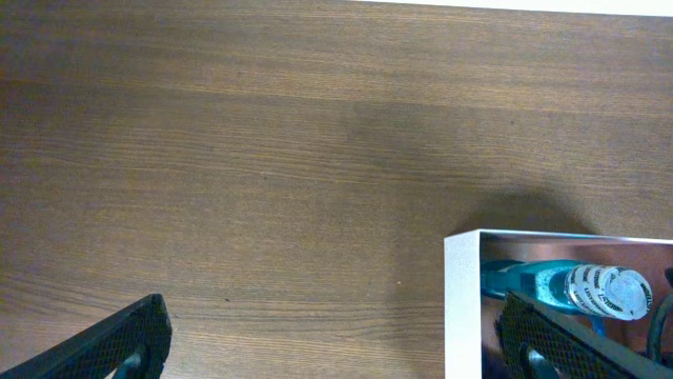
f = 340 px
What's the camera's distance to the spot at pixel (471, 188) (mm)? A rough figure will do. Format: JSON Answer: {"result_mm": 401}
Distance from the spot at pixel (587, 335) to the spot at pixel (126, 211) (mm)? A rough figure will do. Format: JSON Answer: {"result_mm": 442}
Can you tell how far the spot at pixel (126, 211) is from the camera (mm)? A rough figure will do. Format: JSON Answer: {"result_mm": 395}
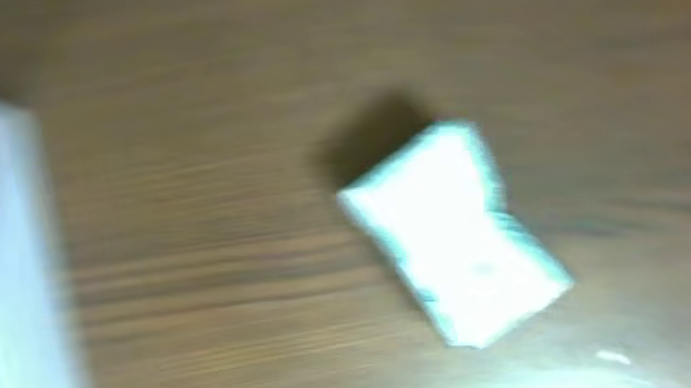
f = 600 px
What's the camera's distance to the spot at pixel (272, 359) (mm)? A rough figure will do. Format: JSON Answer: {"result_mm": 278}
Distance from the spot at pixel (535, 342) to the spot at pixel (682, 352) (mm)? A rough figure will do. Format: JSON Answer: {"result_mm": 75}
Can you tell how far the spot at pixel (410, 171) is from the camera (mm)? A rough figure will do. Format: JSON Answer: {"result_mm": 257}
